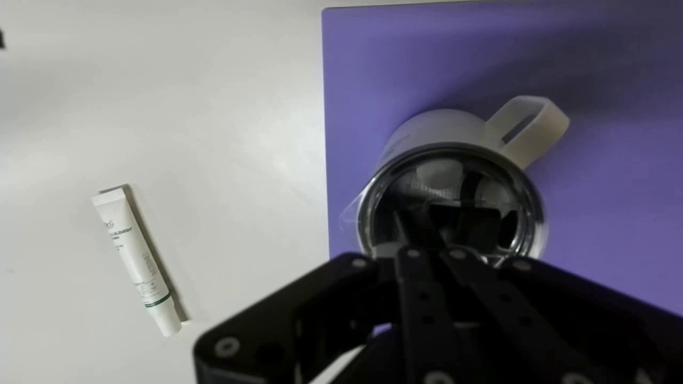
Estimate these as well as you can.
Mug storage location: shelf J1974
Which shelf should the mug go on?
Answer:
Shelf J1974
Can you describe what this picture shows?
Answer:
Your black gripper is over a white mug with a shiny rim on a purple mat, with a small white tube lying on the pale surface to the left.
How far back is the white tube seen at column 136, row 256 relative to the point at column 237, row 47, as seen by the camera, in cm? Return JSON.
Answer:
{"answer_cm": 7.0}
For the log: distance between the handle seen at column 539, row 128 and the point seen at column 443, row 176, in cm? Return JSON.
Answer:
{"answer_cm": 4.6}
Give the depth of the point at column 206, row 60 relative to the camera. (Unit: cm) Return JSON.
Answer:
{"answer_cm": 28.0}
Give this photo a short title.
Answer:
Gripper over a mug on purple
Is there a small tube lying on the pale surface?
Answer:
Yes, a small tube is lying on the pale surface.
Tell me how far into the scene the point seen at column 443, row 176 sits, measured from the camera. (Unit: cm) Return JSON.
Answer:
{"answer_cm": 18.1}
